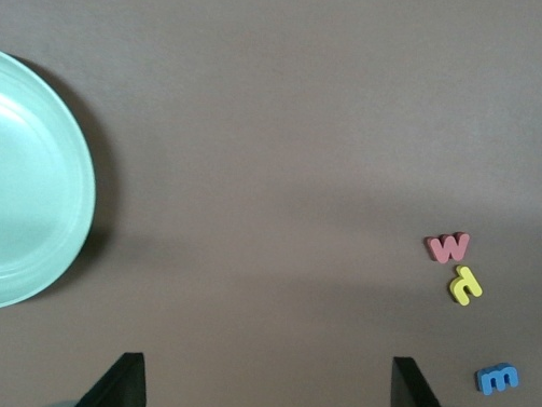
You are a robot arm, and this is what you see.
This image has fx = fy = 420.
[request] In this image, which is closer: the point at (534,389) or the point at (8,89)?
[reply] the point at (8,89)
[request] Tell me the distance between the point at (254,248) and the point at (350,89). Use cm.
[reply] approximately 15.4 cm
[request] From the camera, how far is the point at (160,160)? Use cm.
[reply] approximately 34.1 cm
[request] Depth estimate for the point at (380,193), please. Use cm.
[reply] approximately 35.5 cm
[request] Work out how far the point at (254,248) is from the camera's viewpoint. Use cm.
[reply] approximately 35.7 cm
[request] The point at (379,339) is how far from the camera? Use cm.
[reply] approximately 37.8 cm
